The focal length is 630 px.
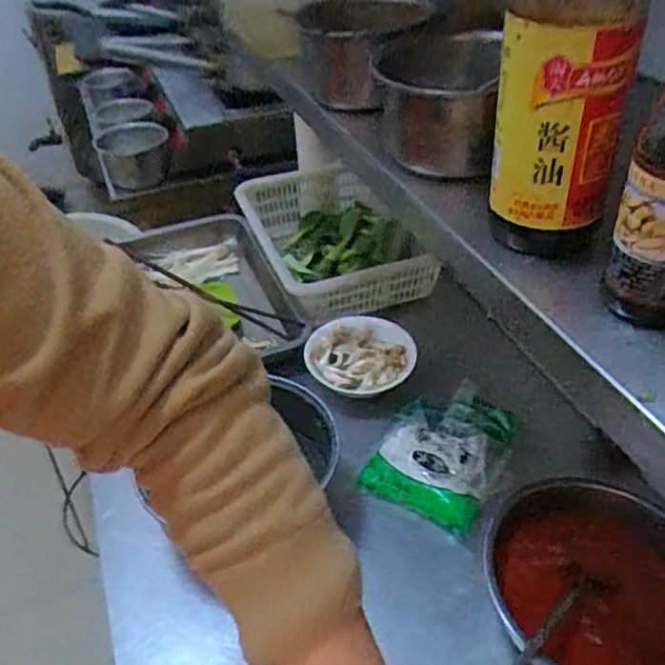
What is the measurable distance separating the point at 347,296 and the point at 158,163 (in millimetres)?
609

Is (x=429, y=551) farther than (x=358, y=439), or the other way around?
(x=358, y=439)

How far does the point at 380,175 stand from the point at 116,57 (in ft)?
4.230

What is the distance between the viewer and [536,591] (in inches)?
24.25

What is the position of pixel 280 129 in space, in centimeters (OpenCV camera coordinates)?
(-9.2, -35.9, 110.9)

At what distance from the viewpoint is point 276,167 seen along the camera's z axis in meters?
1.182

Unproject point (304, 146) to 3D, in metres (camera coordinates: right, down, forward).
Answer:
(-0.049, -0.323, 1.090)

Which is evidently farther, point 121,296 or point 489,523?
point 489,523

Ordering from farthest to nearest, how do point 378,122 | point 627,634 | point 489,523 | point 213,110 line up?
point 213,110 → point 489,523 → point 627,634 → point 378,122

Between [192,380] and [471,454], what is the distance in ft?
1.582

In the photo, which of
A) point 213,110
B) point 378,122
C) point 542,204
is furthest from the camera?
point 213,110

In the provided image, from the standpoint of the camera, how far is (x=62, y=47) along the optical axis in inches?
67.90

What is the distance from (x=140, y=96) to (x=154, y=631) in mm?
1217

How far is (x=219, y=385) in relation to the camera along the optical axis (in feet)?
1.049

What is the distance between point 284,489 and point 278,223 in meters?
0.810

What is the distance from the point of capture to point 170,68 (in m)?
1.349

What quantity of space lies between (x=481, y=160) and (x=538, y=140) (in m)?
0.078

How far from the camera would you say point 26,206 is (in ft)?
0.929

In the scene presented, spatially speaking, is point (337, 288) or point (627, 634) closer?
point (627, 634)

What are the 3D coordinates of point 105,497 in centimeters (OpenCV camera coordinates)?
(-25.8, 18.7, 71.2)

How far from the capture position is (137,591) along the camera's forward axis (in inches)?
25.43

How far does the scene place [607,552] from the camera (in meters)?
0.601

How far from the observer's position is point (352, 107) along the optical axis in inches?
21.33
